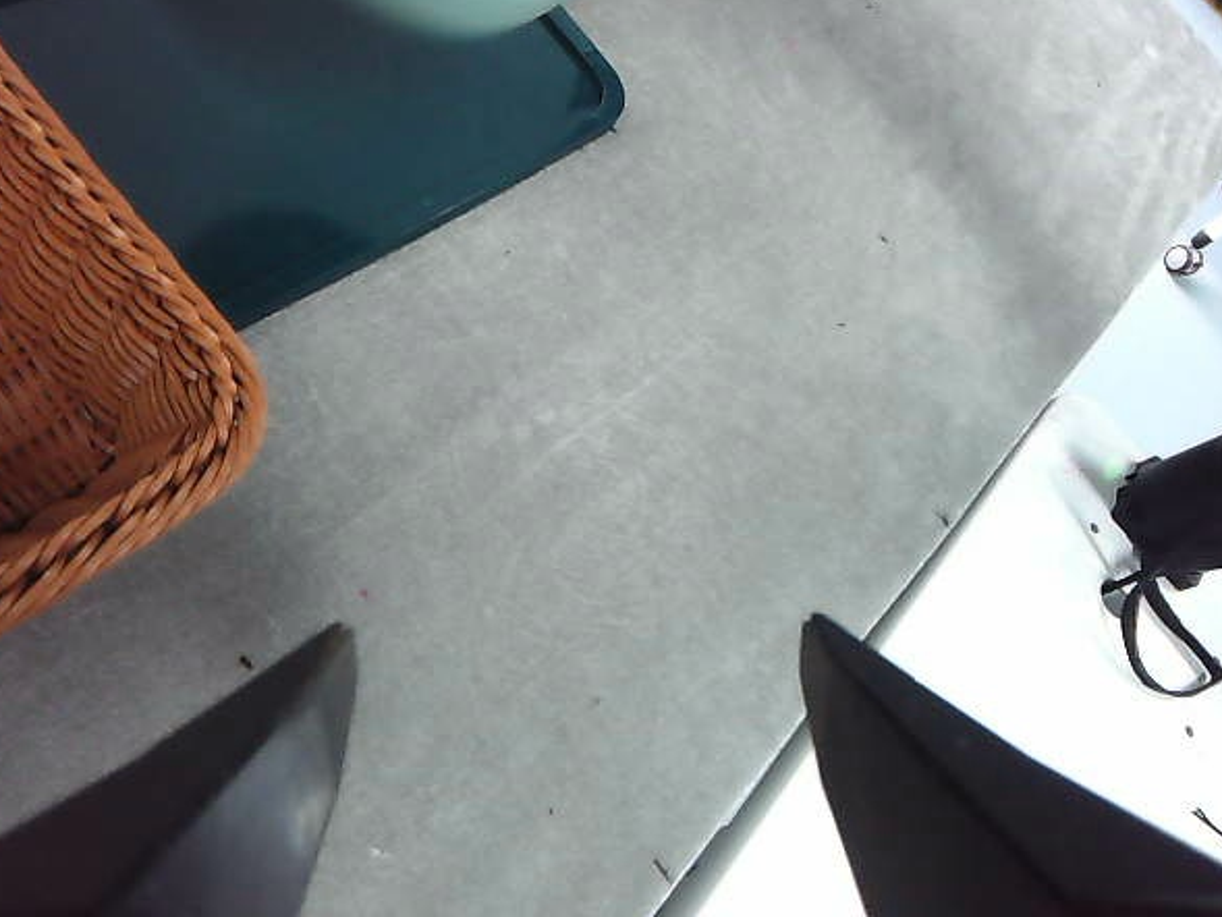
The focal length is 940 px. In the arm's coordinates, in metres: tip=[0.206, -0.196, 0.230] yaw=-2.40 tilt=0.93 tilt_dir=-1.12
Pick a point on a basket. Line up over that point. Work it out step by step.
Basket: pixel (84, 403)
Going straight down, the gripper lands at: (342, 830)
Gap right in the image: about -0.099 m
Gap up in the image: about 0.117 m
Image right, in the arm's axes = (cos(yaw), sin(yaw)) = (cos(-2.40), sin(-2.40)) = (-0.737, -0.675)
Image up, in the arm's axes = (-sin(yaw), cos(yaw)) = (0.675, -0.737)
Move = gap right * image right + gap up * image up = -0.099 * (-0.737, -0.675) + 0.117 * (0.675, -0.737) = (0.152, -0.019) m
Target = tip + move = (0.206, -0.196) + (0.152, -0.019) = (0.358, -0.215) m
Length of the move = sqrt(0.152^2 + (-0.019)^2) = 0.153 m
Lined up before moving (within 0.02 m)? 0.153 >= 0.02, so no
